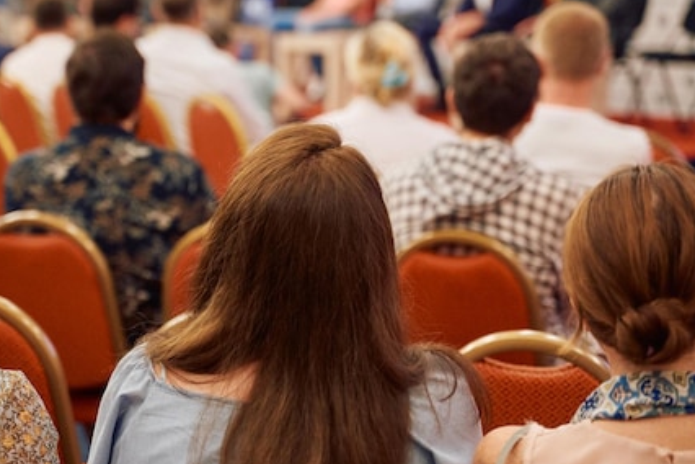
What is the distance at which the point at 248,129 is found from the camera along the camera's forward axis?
625cm

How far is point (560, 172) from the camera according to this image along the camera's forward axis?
4.03 m

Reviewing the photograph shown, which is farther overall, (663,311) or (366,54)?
(366,54)

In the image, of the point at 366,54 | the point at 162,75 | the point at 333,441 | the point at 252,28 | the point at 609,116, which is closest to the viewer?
the point at 333,441

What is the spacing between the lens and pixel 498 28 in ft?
32.2

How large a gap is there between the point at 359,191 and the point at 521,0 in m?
8.18

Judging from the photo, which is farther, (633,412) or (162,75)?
(162,75)

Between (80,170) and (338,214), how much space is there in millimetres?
2113

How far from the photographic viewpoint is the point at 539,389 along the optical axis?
2232 millimetres

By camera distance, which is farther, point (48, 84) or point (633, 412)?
point (48, 84)

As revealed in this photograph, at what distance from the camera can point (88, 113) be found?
3.89 metres

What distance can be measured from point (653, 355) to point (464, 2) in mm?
8573

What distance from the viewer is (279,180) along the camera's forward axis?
5.83ft

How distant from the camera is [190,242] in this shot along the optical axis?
11.0 ft

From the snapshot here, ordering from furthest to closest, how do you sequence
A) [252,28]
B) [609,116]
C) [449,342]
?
[252,28] → [609,116] → [449,342]

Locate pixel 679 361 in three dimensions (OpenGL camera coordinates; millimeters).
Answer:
(402, -157, -1763)

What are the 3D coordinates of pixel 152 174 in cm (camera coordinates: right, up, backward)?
(-51, 15, -378)

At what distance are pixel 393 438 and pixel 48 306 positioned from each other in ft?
5.84

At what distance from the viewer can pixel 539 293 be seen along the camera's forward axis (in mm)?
3314

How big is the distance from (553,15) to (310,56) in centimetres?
741

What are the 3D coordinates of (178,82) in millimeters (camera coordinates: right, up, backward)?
(-755, 668, -6420)

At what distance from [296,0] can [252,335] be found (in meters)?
11.5

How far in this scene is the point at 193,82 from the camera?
639 cm
